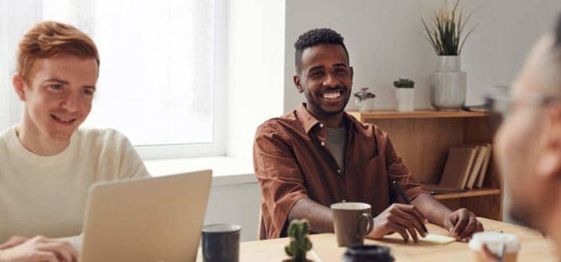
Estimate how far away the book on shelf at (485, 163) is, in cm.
360.9
